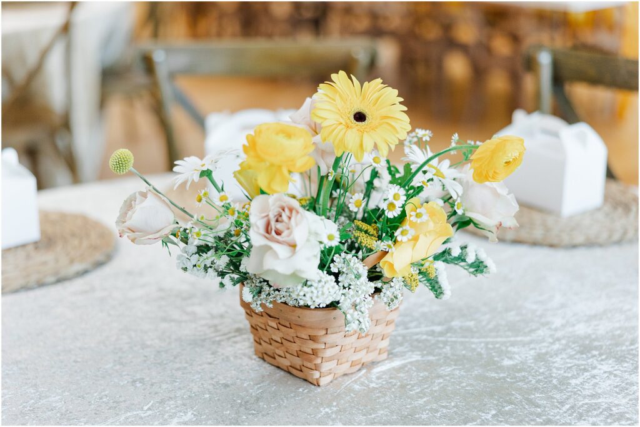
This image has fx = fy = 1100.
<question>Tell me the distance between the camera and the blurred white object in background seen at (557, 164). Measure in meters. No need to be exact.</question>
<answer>Close to 1.5m.</answer>
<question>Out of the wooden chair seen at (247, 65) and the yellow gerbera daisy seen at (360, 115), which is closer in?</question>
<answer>The yellow gerbera daisy is closest.</answer>
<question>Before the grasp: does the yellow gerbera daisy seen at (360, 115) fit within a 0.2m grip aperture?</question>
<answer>Yes</answer>
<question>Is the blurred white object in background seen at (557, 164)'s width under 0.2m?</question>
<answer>Yes</answer>
